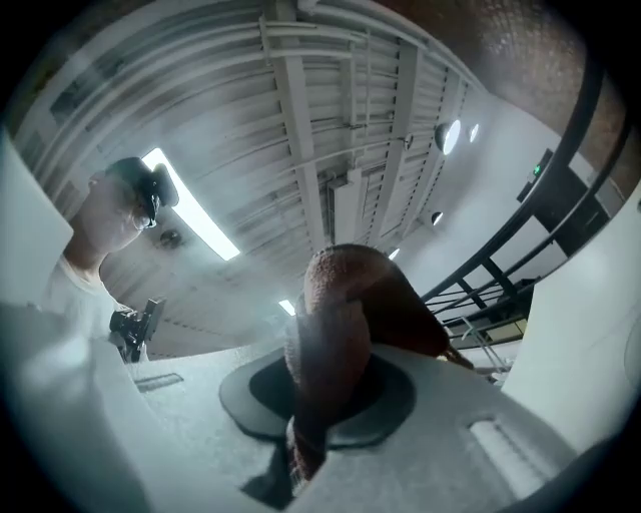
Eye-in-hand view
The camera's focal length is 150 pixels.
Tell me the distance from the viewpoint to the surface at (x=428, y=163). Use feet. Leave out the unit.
10.8
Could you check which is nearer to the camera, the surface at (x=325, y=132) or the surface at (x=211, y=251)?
surface at (x=325, y=132)
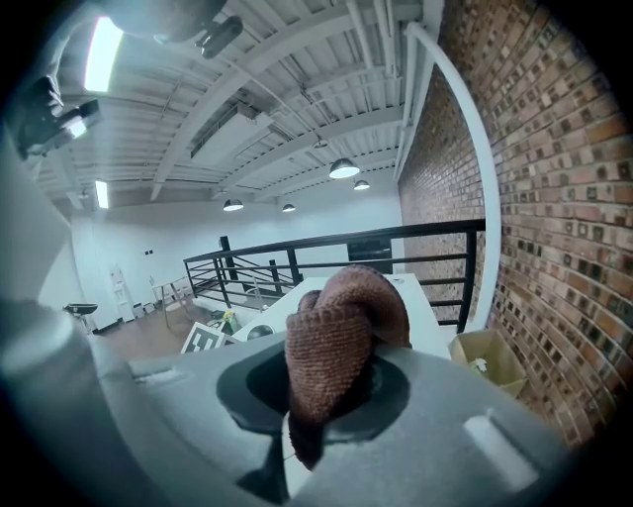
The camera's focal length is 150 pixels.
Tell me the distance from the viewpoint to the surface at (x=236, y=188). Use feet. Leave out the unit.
15.1
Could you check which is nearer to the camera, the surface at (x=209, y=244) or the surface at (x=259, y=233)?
surface at (x=209, y=244)
